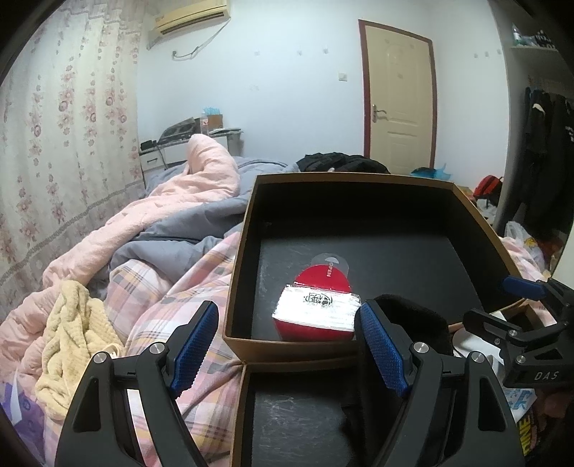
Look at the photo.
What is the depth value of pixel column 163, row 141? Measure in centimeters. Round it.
Maybe 178 cm.
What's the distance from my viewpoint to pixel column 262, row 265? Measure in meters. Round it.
About 0.28 m.
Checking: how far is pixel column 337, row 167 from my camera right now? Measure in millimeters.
The depth is 1070 mm.
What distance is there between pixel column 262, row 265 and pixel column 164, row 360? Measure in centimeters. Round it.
Best guess: 22 cm.
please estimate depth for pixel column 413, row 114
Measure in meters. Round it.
Around 1.93 m.
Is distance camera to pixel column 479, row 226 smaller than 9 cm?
no
